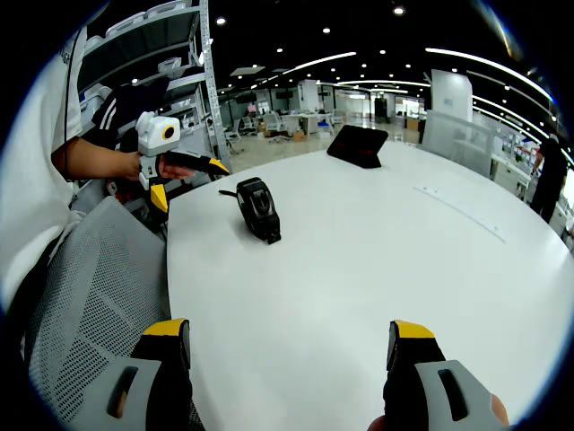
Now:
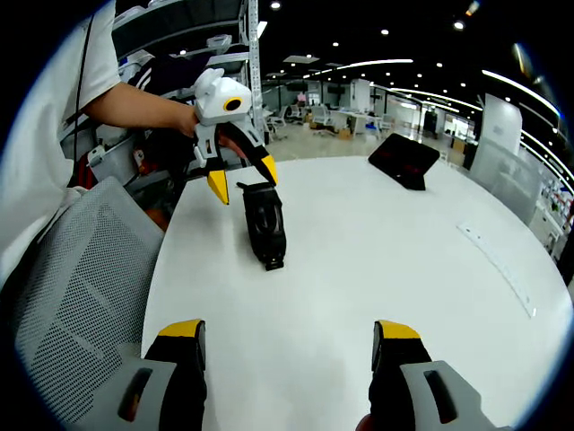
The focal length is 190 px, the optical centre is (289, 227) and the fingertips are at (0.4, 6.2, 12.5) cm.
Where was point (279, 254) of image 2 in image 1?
[276, 229]
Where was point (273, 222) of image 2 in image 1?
[267, 204]
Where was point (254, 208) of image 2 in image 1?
[250, 196]
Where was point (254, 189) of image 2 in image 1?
[246, 183]
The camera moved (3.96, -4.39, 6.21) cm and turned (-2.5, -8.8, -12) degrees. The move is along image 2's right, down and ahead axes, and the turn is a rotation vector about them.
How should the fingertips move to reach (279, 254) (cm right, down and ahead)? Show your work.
In image 1: (276, 229)
Lens distortion: small
Corrected for the turn = (276, 229) rotated by (2.5, 8.8, 12) degrees = (306, 221)
Parallax in y = 221 − 254 = -33 px
Pixels from centre = 221 − 227 = -6 px
Depth = (focal length × move down − pixels from centre × move ahead) / parallax = (190 × (-4.39) − (-6) × 6.21) / (-33) = (-834.1 − (-37.26)) / (-33) = -796.84 / (-33) = 24.1 cm
Right of the camera = (x − centre x) × depth / focal length = (279 − 289) × 24.1 / 190 = -1.3 cm
Down from the camera = (y − centre y) × depth / focal length = (254 − 227) × 24.1 / 190 = 3.4 cm
Offset = (right, down, depth) − fingertips = (-1.3, 3.4, 24.1) − (0.4, 6.2, 12.5) = (-1.7, -2.8, 11.6) cm
Would closing now pinch that exact spot? no
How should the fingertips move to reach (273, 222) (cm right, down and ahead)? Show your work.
In image 1: (267, 204)
Lens distortion: small
Corrected for the turn = (267, 204) rotated by (2.5, 8.8, 12) degrees = (302, 195)
Parallax in x = 302 − 273 = 29 px
Pixels from centre = 302 − 289 = 13 px
Depth = (focal length × move right − pixels from centre × move ahead) / parallax = (190 × 3.96 − 13 × 6.21) / 29 = (752.4 − 80.73) / 29 = 671.67 / 29 = 23.2 cm
Right of the camera ≈ -2.1 cm
Down from the camera ≈ -0.7 cm
Offset = (right, down, depth) − fingertips = (-2.1, -0.7, 23.2) − (0.4, 6.2, 12.5) = (-2.5, -6.9, 10.7) cm
Would closing now pinch that exact spot? no
